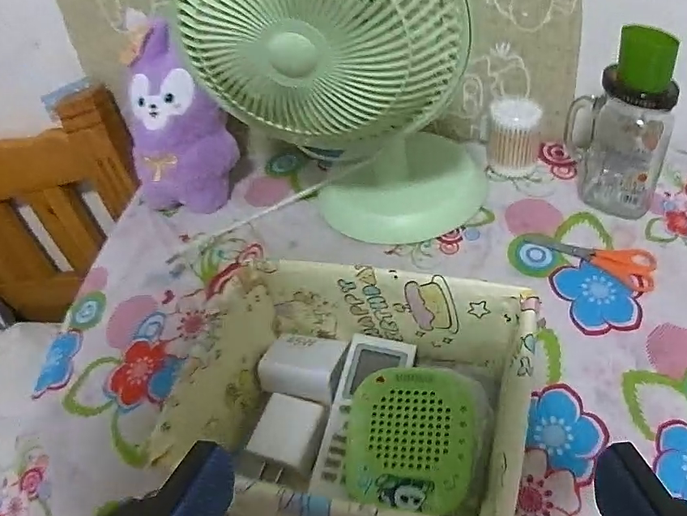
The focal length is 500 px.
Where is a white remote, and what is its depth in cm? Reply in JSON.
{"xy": [372, 360], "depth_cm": 33.0}
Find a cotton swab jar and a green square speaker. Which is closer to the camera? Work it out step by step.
Cotton swab jar: at (515, 138), depth: about 47.6 cm
Green square speaker: at (411, 443), depth: about 28.3 cm
Depths: 28.3 < 47.6
Closer: green square speaker
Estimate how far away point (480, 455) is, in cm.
28.2
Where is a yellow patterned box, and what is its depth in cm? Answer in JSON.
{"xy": [288, 505], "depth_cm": 22.2}
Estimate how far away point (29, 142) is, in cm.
51.6
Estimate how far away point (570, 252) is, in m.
0.44
